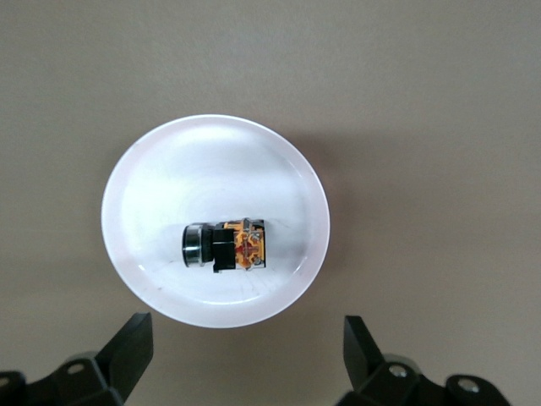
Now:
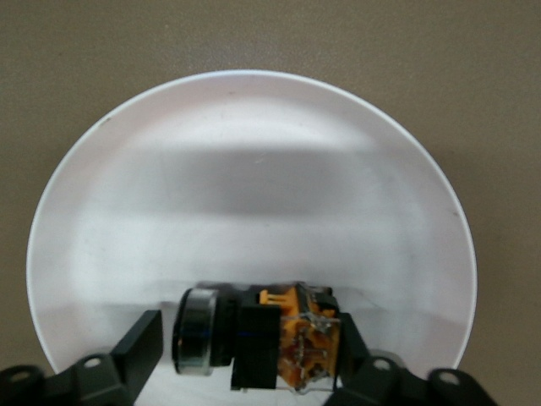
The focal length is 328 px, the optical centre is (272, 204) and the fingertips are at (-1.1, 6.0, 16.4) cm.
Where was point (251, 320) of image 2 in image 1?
[219, 236]
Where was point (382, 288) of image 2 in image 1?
[289, 217]
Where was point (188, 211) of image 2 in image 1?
[181, 186]
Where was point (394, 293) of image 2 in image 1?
[295, 219]
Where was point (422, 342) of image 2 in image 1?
[312, 244]
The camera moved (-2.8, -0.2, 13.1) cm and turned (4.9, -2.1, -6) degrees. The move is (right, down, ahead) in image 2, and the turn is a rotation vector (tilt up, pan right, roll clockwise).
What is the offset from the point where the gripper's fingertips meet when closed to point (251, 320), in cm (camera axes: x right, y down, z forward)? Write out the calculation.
Same point in image 1: (219, 236)
Lens distortion: small
With the camera's turn undone = (219, 236) rotated by (-4.9, 2.1, 6) degrees = (226, 259)
Parallax in y = 259 − 320 = -61 px
Pixels from centre = 259 − 204 = 55 px
Depth = (focal length × move down − pixels from centre × move ahead) / parallax = (328 × (-0.2) − 55 × 13.1) / (-61) = (-65.6 − 720.5) / (-61) = -786.1 / (-61) = 12.9 cm
Right of the camera = (x − centre x) × depth / focal length = (251 − 272) × 12.9 / 328 = -0.8 cm
Down from the camera = (y − centre y) × depth / focal length = (320 − 204) × 12.9 / 328 = 4.6 cm
From the fingertips = (right, down, depth) − fingertips = (-0.8, 4.6, 12.9) − (-1.1, 6.0, 16.4) = (0.3, -1.4, -3.5) cm
Between the fingers? maybe
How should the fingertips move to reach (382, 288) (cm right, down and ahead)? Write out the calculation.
Same point in image 1: (289, 217)
Lens distortion: small
With the camera's turn undone = (289, 217) rotated by (-4.9, 2.1, 6) degrees = (298, 248)
Parallax in x = 298 − 382 = -84 px
Pixels from centre = 298 − 272 = 26 px
Depth = (focal length × move right − pixels from centre × move ahead) / parallax = (328 × (-2.8) − 26 × 13.1) / (-84) = (-918.4 − 340.6) / (-84) = -1259 / (-84) = 15.0 cm
Right of the camera = (x − centre x) × depth / focal length = (382 − 272) × 15.0 / 328 = 5.0 cm
Down from the camera = (y − centre y) × depth / focal length = (288 − 204) × 15.0 / 328 = 3.8 cm
From the fingertips = (right, down, depth) − fingertips = (5.0, 3.8, 15.0) − (-1.1, 6.0, 16.4) = (6.1, -2.2, -1.4) cm
Between the fingers? no
